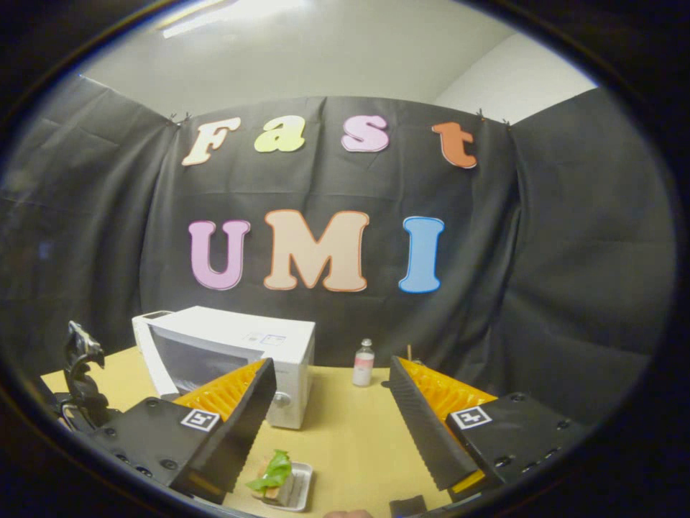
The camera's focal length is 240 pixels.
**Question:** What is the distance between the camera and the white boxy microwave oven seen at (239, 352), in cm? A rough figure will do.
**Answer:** around 40 centimetres

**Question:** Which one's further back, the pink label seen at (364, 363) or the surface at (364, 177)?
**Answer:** the surface at (364, 177)

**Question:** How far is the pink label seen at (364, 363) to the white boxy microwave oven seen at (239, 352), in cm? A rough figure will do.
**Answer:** around 41 centimetres

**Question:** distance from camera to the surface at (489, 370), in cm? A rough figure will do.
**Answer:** around 73 centimetres

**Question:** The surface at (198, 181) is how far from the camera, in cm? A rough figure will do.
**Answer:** around 80 centimetres

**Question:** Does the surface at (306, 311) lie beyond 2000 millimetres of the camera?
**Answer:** nope

